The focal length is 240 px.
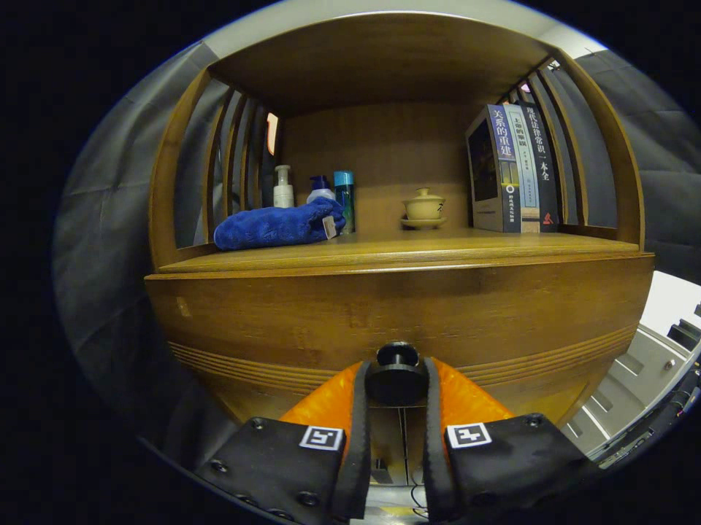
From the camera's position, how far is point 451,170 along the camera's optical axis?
484 millimetres

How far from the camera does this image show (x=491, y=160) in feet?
0.981

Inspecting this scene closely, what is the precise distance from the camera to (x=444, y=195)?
0.502 meters

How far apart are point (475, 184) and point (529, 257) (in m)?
0.331

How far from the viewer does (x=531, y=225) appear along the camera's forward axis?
281mm

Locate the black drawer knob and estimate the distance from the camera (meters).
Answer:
[396,374], 0.121 meters

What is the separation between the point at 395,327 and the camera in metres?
0.172

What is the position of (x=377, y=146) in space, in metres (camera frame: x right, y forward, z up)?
(0.051, 0.506, 0.319)

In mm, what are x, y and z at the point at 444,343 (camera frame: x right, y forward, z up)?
(72, 167, -73)

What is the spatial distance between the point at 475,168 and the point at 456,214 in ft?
0.476

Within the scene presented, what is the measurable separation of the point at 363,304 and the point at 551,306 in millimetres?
164

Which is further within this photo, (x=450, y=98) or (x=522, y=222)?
(x=450, y=98)

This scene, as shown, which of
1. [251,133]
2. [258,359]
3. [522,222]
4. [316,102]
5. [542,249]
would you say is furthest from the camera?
[316,102]

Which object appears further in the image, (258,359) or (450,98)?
(450,98)

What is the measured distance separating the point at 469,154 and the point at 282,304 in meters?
0.484

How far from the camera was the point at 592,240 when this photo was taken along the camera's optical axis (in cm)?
16.5

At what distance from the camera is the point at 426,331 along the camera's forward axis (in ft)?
0.553

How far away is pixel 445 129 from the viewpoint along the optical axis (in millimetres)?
463
